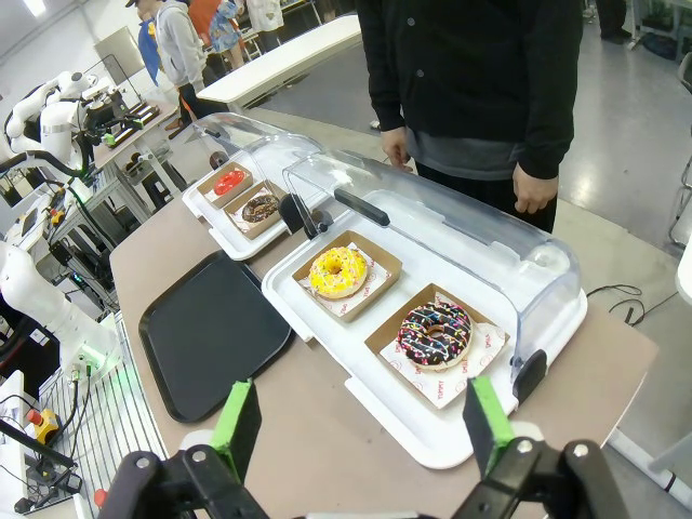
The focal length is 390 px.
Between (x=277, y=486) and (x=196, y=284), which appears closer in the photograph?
(x=277, y=486)

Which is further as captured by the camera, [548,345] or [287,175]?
[287,175]

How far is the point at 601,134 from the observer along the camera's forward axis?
5.969 ft

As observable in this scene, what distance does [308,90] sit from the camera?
12.092 ft

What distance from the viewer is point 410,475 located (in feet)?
1.316

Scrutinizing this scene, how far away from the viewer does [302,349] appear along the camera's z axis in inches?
22.66

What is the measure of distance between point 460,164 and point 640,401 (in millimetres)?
958

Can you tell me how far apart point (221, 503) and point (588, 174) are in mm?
2076

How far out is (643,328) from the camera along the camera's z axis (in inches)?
42.13

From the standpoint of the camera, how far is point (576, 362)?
1.353ft

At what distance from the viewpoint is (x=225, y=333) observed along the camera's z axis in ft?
2.138

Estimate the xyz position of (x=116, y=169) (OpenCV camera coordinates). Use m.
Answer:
(-1.252, -0.534, 1.824)

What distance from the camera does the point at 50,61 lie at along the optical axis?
3.407 meters

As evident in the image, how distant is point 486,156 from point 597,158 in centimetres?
148.9

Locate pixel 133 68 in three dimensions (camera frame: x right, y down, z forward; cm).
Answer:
(-269.2, -251.3, 397.2)

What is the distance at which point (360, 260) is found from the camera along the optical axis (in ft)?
2.012

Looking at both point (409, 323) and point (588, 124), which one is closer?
point (409, 323)

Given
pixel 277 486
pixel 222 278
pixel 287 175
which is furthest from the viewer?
pixel 222 278

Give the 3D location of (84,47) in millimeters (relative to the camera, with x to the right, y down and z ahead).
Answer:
(-3368, -2838, 3631)

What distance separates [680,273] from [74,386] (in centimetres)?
134.7

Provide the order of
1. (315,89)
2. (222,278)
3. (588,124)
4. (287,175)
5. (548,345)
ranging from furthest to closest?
(315,89)
(588,124)
(222,278)
(287,175)
(548,345)

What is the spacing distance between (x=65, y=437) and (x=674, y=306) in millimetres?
1995

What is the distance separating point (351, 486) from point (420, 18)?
714mm
